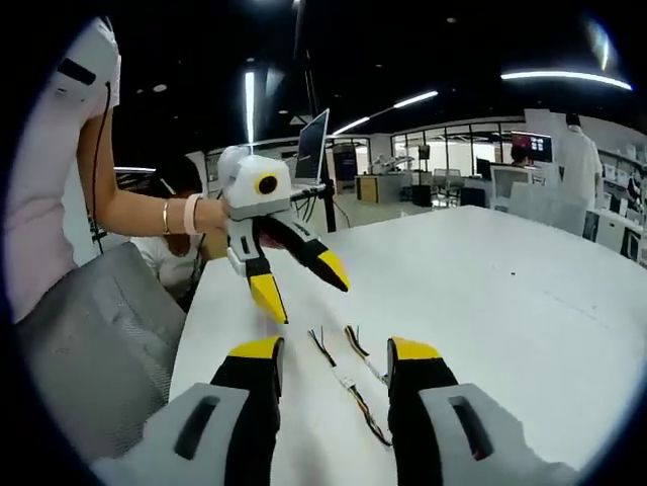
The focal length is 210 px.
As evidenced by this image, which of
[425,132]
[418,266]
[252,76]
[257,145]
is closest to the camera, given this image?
[418,266]

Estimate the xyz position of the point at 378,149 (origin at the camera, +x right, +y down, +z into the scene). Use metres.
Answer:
(1.354, -2.747, 5.520)

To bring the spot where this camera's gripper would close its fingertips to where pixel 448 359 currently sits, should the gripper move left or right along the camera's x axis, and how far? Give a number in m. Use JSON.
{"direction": "right", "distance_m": 0.124}

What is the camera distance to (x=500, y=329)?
8.18 inches

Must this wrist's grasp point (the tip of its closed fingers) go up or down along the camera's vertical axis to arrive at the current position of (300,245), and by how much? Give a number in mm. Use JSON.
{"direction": "up", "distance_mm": 56}

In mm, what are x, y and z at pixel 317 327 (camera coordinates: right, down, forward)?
(-18, 113, 284)

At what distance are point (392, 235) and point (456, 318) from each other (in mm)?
391

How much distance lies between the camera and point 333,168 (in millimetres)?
5547

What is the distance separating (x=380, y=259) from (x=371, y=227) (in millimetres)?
269

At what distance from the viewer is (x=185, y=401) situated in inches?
1.79

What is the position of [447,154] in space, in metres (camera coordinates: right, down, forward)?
(3.023, -2.388, 4.594)

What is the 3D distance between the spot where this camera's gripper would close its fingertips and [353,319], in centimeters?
17.4

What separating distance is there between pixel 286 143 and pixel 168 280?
5.880 m

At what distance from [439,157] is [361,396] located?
6.043 meters

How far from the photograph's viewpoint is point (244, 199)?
21.3 cm

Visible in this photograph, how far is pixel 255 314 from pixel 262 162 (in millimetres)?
235

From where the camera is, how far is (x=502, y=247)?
1.439 feet

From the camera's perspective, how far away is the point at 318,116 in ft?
2.085

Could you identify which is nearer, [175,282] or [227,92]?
[175,282]

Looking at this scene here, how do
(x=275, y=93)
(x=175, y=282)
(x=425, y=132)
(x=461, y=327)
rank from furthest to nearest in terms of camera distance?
(x=425, y=132) > (x=275, y=93) > (x=175, y=282) > (x=461, y=327)

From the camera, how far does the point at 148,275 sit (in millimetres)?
266

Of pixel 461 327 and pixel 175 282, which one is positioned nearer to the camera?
pixel 461 327

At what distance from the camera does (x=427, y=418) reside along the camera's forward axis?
46 millimetres

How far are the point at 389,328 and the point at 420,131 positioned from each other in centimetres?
619.1

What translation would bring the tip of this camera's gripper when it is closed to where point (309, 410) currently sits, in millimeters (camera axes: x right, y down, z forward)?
(-32, 104, 35)

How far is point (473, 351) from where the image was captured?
192mm
